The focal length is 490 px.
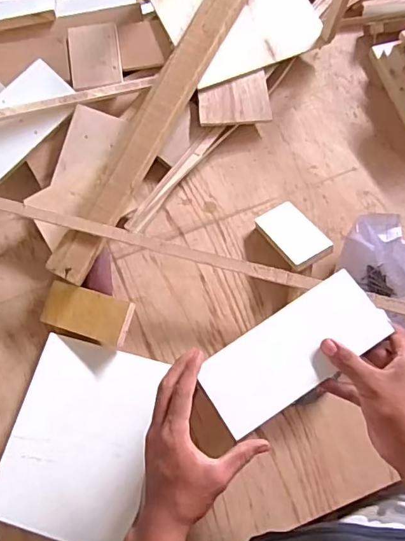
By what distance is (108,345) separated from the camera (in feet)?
2.234

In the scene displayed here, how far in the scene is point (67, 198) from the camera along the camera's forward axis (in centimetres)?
73.4

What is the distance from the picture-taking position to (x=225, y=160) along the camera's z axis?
0.806 m

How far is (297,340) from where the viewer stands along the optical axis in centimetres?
52.9

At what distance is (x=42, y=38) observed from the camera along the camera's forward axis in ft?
2.652

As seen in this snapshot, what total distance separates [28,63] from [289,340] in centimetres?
61.9

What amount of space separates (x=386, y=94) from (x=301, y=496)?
670 millimetres

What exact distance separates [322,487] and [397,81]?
657mm

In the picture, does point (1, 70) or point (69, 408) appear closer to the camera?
point (69, 408)

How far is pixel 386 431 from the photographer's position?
0.461m

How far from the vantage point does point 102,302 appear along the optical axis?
2.227 feet

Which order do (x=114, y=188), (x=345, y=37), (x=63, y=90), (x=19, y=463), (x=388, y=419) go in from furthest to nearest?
(x=345, y=37) > (x=63, y=90) > (x=114, y=188) > (x=19, y=463) > (x=388, y=419)

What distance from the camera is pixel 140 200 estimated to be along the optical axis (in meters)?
0.780

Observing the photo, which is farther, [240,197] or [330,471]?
[240,197]

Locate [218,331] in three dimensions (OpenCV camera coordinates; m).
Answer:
(0.023, 0.087, 0.705)

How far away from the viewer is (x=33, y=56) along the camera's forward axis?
0.791 metres

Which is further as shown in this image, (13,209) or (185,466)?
(13,209)

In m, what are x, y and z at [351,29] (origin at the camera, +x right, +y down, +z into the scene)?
(0.277, -0.447, 0.898)

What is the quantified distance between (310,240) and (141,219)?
0.860 ft

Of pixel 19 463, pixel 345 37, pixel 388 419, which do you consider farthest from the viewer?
pixel 345 37

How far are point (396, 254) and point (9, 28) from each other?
0.736 m

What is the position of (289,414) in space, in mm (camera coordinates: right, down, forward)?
(117, 194, 665)

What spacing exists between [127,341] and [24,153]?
34.3 cm
